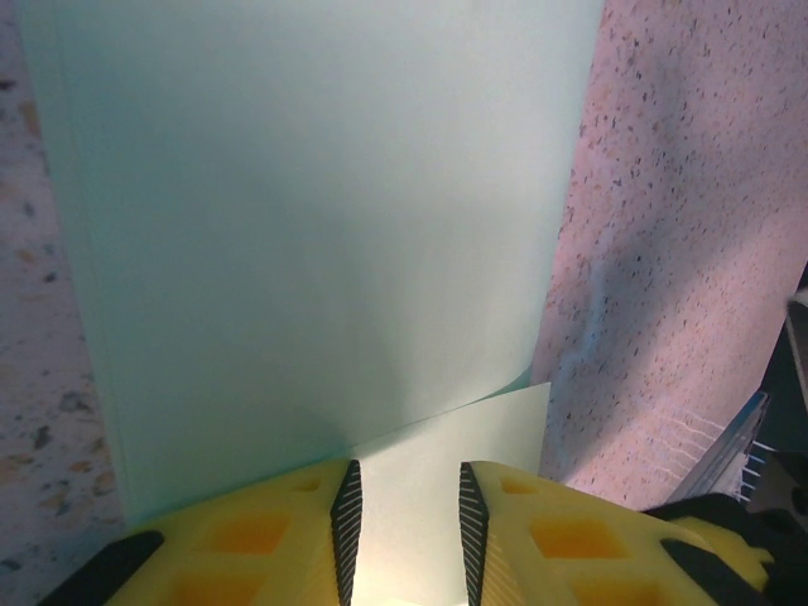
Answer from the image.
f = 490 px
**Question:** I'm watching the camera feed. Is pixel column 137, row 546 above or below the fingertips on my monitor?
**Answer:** below

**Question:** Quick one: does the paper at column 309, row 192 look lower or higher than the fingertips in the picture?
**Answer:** higher

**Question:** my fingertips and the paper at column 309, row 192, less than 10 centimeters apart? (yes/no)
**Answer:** yes

